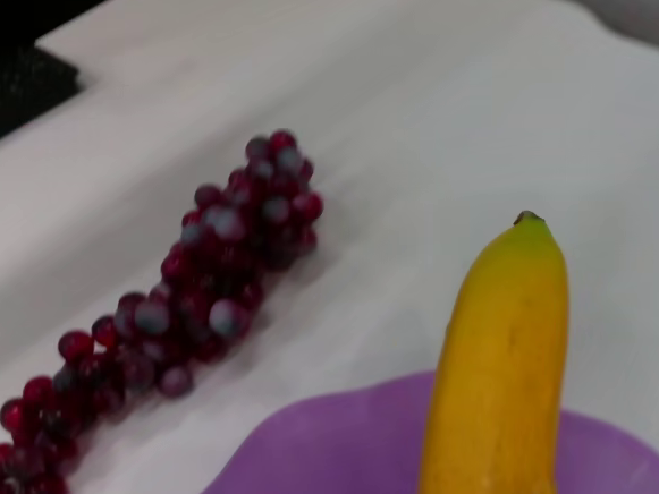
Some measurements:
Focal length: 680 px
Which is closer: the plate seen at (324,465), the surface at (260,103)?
the plate seen at (324,465)
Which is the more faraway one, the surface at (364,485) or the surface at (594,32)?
the surface at (594,32)
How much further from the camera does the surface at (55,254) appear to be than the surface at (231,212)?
10.9 centimeters
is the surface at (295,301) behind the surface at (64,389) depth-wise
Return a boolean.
true
